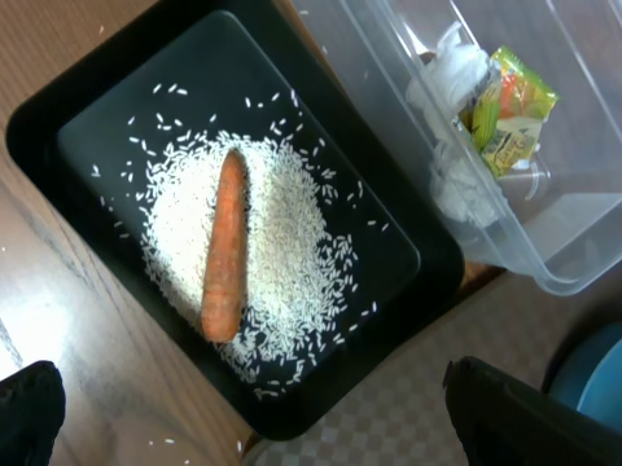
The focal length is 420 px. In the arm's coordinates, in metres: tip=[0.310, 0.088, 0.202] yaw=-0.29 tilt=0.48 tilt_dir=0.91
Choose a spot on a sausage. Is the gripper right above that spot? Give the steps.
Sausage: pixel (224, 246)
Where the gripper would land: (196, 278)
Error right in the image: about 0.017 m
Error up in the image: about 0.023 m
Image right, in the arm's axes = (cos(yaw), sin(yaw)) = (cos(-0.29), sin(-0.29)) = (0.958, -0.286)
Image up, in the arm's axes = (-sin(yaw), cos(yaw)) = (0.286, 0.958)
Move = error right * image right + error up * image up = 0.017 * (0.958, -0.286) + 0.023 * (0.286, 0.958) = (0.023, 0.017) m
Goal = tip + move = (0.310, 0.088) + (0.023, 0.017) = (0.333, 0.105) m
Length of the move = sqrt(0.023^2 + 0.017^2) = 0.029 m
Lined up (within 0.02 m)? 0.029 >= 0.02, so no
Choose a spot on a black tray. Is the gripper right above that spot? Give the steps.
Black tray: pixel (93, 97)
Where the gripper would land: (196, 278)
Error right in the image: about -0.070 m
Error up in the image: about 0.123 m
Image right, in the arm's axes = (cos(yaw), sin(yaw)) = (cos(-0.29), sin(-0.29)) = (0.958, -0.286)
Image up, in the arm's axes = (-sin(yaw), cos(yaw)) = (0.286, 0.958)
Move = error right * image right + error up * image up = -0.070 * (0.958, -0.286) + 0.123 * (0.286, 0.958) = (-0.032, 0.138) m
Goal = tip + move = (0.310, 0.088) + (-0.032, 0.138) = (0.278, 0.226) m
Length of the move = sqrt((-0.032)^2 + 0.138^2) = 0.142 m
Lined up (within 0.02 m)? 0.142 >= 0.02, so no
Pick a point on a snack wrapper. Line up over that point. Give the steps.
Snack wrapper: pixel (508, 110)
Where the gripper would land: (196, 278)
Error right in the image: about 0.200 m
Error up in the image: about 0.114 m
Image right, in the arm's axes = (cos(yaw), sin(yaw)) = (cos(-0.29), sin(-0.29)) = (0.958, -0.286)
Image up, in the arm's axes = (-sin(yaw), cos(yaw)) = (0.286, 0.958)
Move = error right * image right + error up * image up = 0.200 * (0.958, -0.286) + 0.114 * (0.286, 0.958) = (0.224, 0.052) m
Goal = tip + move = (0.310, 0.088) + (0.224, 0.052) = (0.534, 0.140) m
Length of the move = sqrt(0.224^2 + 0.052^2) = 0.230 m
Already lined up (within 0.02 m)? 0.230 >= 0.02, so no
